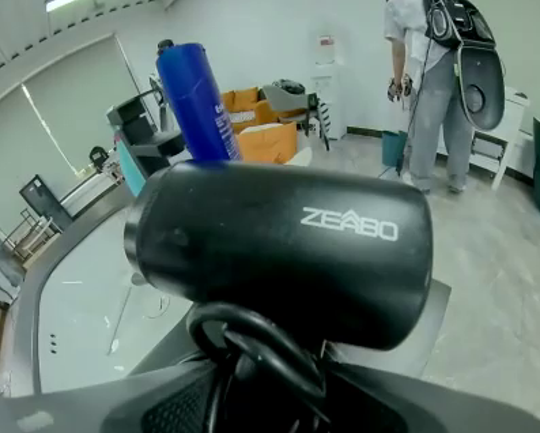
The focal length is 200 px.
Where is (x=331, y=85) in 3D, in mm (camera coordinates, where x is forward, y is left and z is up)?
(2158, -663, 1487)

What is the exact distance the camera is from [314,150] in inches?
94.65

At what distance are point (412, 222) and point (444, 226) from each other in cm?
150.5

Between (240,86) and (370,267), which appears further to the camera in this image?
(240,86)

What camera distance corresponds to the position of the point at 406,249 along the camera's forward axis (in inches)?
2.79

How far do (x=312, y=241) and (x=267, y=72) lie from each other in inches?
137.59

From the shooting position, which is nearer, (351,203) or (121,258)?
(351,203)

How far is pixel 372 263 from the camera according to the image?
0.234 feet

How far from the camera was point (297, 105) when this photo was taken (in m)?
1.894

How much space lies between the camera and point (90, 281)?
32.1 cm

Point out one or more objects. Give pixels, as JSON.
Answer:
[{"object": "hair dryer", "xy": [278, 252]}]

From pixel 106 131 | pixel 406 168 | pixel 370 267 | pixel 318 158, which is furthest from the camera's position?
pixel 106 131

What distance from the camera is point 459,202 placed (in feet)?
4.148

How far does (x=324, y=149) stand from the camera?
7.832 feet

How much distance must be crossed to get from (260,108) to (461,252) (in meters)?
2.608

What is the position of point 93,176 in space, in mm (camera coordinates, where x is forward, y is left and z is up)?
(3268, 3312, 919)

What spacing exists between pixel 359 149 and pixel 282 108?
3.161 ft

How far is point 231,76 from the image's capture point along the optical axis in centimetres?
326.6
